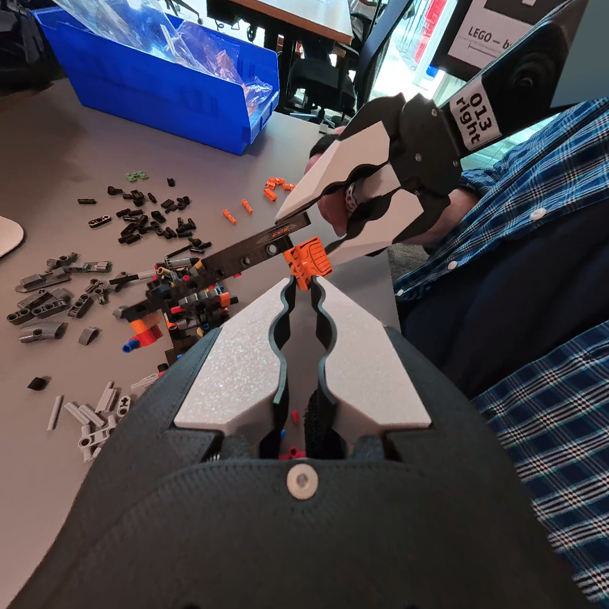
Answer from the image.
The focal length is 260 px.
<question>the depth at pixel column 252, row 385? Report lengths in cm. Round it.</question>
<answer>7 cm</answer>
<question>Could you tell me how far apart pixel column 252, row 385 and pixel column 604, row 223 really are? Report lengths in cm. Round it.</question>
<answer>26 cm</answer>
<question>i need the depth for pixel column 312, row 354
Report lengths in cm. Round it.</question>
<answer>27 cm</answer>
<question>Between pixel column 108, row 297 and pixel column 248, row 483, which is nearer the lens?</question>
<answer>pixel column 248, row 483</answer>
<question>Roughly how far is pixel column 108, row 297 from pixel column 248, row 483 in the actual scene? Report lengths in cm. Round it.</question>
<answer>27 cm</answer>
